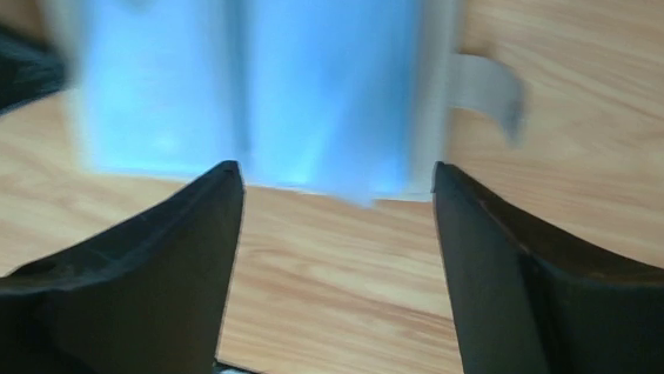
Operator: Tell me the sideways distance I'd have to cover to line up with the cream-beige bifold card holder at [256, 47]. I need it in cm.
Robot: 2.7 to the left
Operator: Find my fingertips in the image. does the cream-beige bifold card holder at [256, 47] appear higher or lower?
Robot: higher
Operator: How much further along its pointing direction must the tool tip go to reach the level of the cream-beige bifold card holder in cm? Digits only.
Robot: 6.3
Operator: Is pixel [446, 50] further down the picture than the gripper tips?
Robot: no
